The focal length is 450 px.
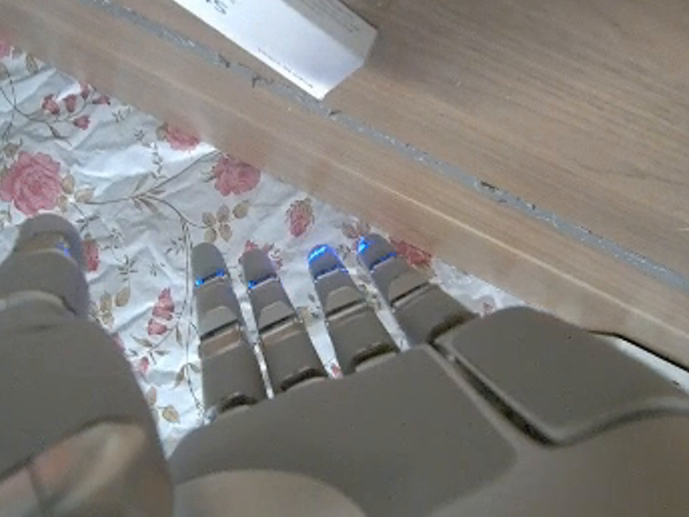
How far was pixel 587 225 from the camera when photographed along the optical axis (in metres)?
0.295

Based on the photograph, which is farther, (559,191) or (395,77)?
(559,191)

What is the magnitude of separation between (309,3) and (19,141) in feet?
1.794

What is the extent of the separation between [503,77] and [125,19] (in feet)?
0.869

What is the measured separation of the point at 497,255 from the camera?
0.436 m

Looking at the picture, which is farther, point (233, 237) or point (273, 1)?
point (233, 237)

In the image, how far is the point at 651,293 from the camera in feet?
1.167

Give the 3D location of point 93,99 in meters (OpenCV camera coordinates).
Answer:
(-0.329, -0.191, 0.556)

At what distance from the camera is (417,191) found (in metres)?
0.373

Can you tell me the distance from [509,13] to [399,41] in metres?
0.052

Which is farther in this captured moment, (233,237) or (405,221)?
(233,237)

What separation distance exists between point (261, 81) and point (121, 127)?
0.343m

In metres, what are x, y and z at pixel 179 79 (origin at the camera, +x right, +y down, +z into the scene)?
(-0.145, -0.143, 0.380)

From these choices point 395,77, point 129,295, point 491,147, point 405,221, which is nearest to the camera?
point 395,77

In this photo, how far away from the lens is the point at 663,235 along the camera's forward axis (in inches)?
10.49

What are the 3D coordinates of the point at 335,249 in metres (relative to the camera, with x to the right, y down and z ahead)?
(-0.014, -0.009, 0.549)

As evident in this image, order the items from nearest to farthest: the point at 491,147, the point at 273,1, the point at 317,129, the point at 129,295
the point at 273,1
the point at 491,147
the point at 317,129
the point at 129,295

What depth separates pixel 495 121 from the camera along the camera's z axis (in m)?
0.233

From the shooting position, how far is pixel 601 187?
0.246 metres

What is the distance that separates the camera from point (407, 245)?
56.1 centimetres

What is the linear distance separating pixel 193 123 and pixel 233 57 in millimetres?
228

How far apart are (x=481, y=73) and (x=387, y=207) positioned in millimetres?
255

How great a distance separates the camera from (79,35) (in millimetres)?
388
